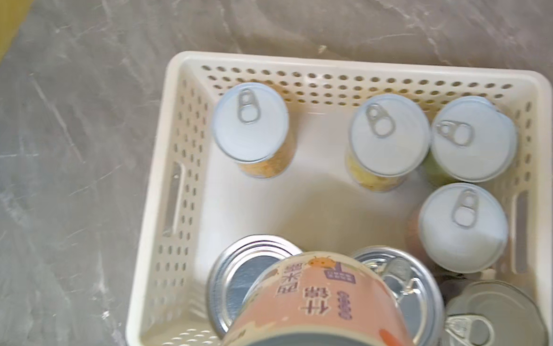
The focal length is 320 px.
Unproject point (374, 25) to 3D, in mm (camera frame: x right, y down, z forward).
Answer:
(119, -162, 395)

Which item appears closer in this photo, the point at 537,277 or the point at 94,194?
the point at 537,277

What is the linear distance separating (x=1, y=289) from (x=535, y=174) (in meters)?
0.56

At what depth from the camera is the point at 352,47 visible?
39.2 centimetres

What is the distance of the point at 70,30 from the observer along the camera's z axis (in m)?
0.46

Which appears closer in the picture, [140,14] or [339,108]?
[339,108]

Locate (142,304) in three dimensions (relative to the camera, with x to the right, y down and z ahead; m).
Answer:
(-0.118, 0.111, 0.283)

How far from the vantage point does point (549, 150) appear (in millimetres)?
250

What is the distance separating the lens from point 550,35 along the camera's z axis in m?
0.36

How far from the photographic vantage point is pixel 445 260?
0.26m

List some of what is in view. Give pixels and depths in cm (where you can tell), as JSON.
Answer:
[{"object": "white perforated basket", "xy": [183, 127], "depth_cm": 34.2}, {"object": "pink-labelled can", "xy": [317, 319]}]

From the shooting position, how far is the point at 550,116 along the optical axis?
256mm

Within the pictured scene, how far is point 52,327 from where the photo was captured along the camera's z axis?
1.197 ft

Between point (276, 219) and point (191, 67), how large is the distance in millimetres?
165

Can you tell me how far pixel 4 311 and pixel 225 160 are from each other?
300 millimetres

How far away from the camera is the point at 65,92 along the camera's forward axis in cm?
43.4

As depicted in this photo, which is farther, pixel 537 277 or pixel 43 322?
pixel 43 322

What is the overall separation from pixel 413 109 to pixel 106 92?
36.1 centimetres
